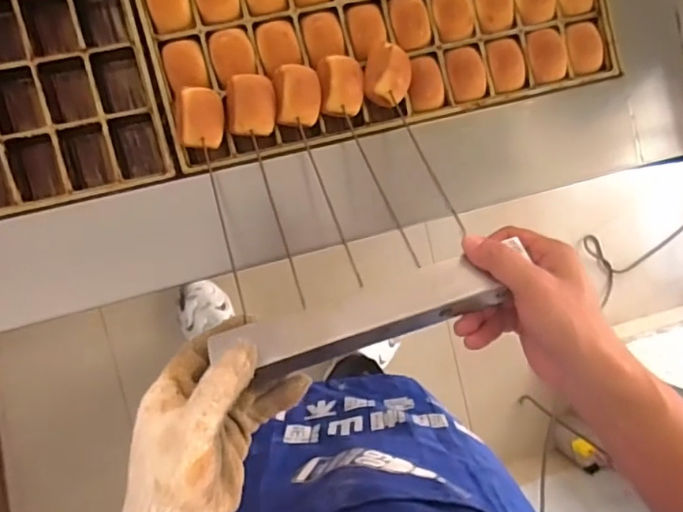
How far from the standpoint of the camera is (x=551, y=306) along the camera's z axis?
0.39 m

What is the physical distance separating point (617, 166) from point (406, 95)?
25.9cm

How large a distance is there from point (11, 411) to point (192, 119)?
1107 mm

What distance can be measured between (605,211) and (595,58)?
95.5cm

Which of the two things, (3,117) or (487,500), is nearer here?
(487,500)

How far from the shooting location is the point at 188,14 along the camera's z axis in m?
0.57

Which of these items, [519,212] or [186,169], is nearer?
[186,169]

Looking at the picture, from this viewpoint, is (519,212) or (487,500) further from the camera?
(519,212)

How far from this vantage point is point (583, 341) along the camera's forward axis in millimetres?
385

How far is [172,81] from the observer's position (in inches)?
22.56

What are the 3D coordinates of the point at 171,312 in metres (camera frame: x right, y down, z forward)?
(-0.401, 0.133, 1.351)

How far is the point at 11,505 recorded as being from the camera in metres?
1.33

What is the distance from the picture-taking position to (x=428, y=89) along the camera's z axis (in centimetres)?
60.4

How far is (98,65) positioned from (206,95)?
0.413 feet

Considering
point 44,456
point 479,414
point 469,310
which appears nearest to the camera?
point 469,310

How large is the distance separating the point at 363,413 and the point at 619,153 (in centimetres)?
44.5

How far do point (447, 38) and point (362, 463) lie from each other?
1.452 feet

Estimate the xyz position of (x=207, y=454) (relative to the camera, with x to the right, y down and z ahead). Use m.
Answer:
(-0.088, 0.132, 0.378)

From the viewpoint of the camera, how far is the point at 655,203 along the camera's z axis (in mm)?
1492

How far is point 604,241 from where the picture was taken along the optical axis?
4.931 ft

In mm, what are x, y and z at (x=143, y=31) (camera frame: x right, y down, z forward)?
(-196, -222, 563)

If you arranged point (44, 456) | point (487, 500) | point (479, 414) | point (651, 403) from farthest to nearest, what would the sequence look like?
point (479, 414), point (44, 456), point (487, 500), point (651, 403)

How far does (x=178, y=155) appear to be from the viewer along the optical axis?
22.68 inches
